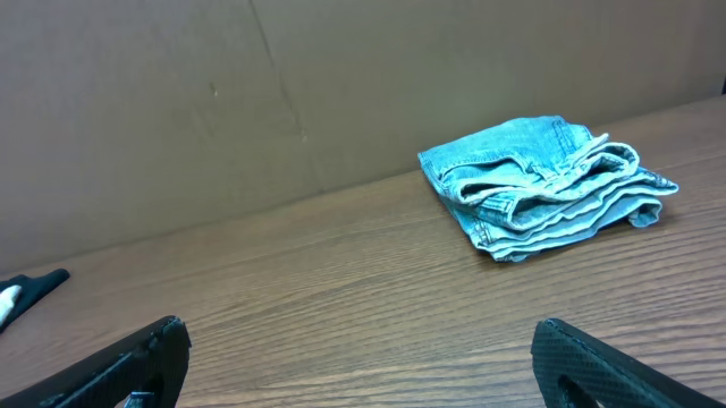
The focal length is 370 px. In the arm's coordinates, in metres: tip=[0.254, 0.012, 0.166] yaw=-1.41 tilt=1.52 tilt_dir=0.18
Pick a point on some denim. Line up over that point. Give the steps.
Denim: pixel (517, 163)
Going straight down, the gripper lands: below the picture
Gap right in the picture: about 0.158 m
Gap up in the picture: about 0.349 m
Picture right, in the arm's axes = (cos(yaw), sin(yaw)) = (cos(-1.41), sin(-1.41)) = (0.160, -0.987)
Picture up, in the arm's axes = (-sin(yaw), cos(yaw)) = (0.987, 0.160)
Move = gap right * picture right + gap up * picture up = 0.158 * (0.160, -0.987) + 0.349 * (0.987, 0.160) = (0.370, -0.100) m
Target = tip + move = (0.254, 0.012) + (0.370, -0.100) = (0.624, -0.088) m
Length of the move = sqrt(0.370^2 + (-0.100)^2) = 0.383 m
Already lined up (within 0.02 m)? 0.383 >= 0.02, so no
